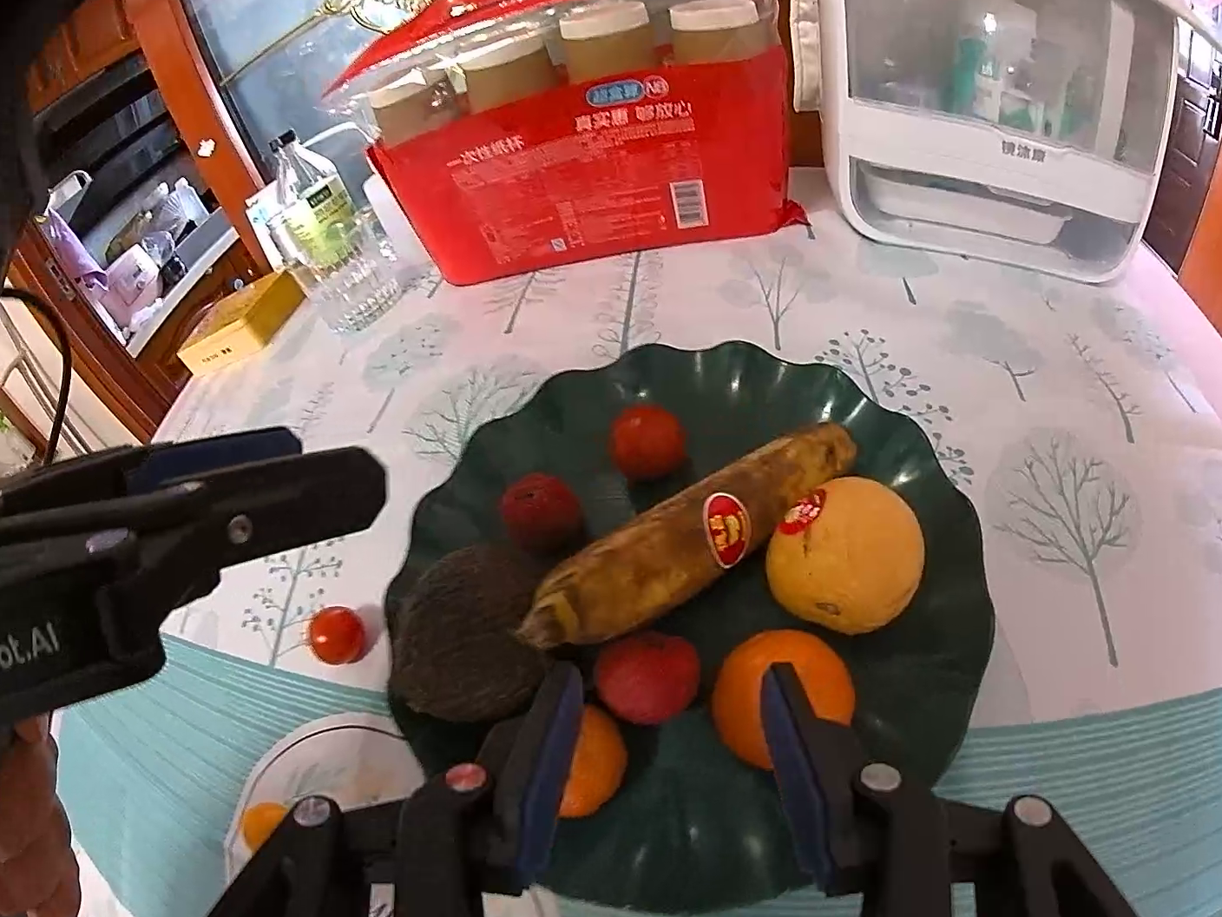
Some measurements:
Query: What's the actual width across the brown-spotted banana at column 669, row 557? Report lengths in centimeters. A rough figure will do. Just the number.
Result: 3
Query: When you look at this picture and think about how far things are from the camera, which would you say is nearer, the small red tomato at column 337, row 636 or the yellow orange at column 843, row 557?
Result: yellow orange
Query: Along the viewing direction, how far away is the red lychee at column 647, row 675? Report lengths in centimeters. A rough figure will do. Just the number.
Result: 16
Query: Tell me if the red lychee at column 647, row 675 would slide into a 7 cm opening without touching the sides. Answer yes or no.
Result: Yes
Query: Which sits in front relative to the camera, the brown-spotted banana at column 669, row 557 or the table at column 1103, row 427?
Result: brown-spotted banana
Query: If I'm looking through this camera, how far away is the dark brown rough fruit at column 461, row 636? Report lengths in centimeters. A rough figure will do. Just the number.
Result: 16
